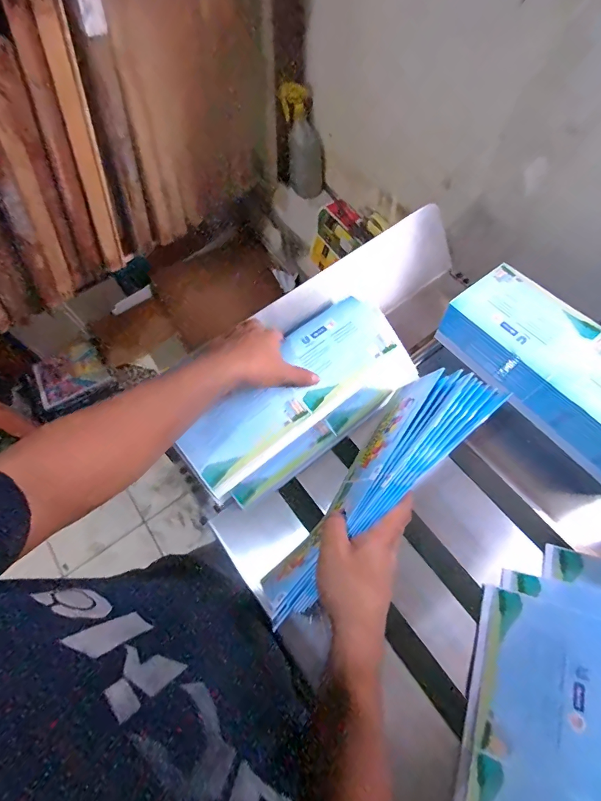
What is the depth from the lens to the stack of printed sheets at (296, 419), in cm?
52.1
